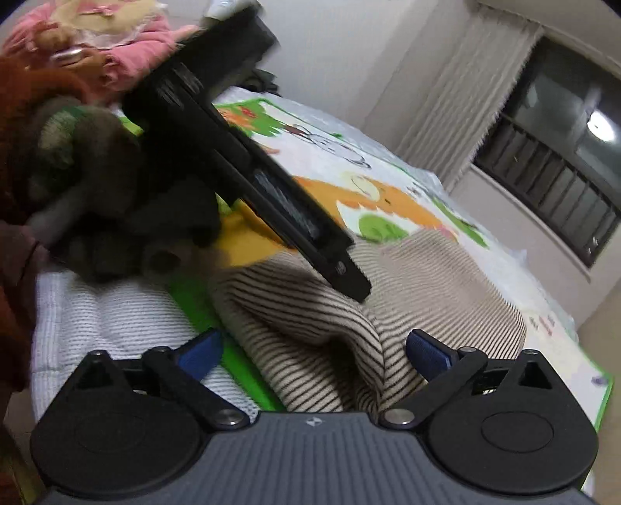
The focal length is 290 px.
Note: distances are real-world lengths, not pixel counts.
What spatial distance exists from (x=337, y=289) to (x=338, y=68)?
1976 mm

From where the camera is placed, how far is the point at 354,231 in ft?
1.14

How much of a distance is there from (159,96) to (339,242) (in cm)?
10.7

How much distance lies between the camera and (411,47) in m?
1.64

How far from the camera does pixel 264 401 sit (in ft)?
0.43

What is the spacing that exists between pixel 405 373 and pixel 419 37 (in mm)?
2428

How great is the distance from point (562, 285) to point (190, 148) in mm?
2205

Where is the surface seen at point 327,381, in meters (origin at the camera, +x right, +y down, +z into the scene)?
(0.006, 0.059, 0.139)

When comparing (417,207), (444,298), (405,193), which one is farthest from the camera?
(405,193)

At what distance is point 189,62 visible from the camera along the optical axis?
106 mm

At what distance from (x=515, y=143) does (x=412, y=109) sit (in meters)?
0.91

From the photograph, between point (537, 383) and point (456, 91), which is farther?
point (456, 91)

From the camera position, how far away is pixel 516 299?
1.639 feet

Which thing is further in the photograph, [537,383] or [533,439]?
[537,383]

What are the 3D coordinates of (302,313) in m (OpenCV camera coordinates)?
(-0.006, 0.023, 0.136)

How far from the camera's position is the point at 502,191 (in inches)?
69.83

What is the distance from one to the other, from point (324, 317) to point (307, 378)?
32 mm

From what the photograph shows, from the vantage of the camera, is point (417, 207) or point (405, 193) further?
point (405, 193)

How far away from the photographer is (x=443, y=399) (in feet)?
0.20

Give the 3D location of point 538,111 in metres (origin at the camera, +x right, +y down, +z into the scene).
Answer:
(1.759, -1.206, 1.517)

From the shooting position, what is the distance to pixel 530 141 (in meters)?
1.63

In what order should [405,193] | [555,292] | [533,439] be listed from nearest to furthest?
[533,439]
[405,193]
[555,292]

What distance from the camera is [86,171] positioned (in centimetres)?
10.0
